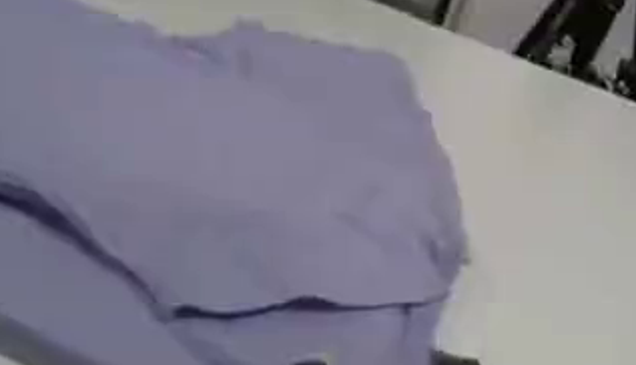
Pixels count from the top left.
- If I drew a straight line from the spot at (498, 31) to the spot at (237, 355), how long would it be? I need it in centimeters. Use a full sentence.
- Taking depth into account, the spot at (498, 31) and the spot at (237, 355) are 128.5 centimeters apart.
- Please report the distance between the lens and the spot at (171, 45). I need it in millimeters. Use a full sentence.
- From the viewpoint of this photo, the spot at (171, 45) is 518 millimeters away.
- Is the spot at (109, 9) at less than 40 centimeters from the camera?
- no
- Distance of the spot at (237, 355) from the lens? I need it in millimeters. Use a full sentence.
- The estimated depth of the spot at (237, 355) from the camera is 293 millimeters.
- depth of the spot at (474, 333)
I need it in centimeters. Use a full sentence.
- The camera is separated from the spot at (474, 333) by 34.1 centimeters.
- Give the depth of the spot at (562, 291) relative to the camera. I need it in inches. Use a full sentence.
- The distance from the camera to the spot at (562, 291) is 15.4 inches.
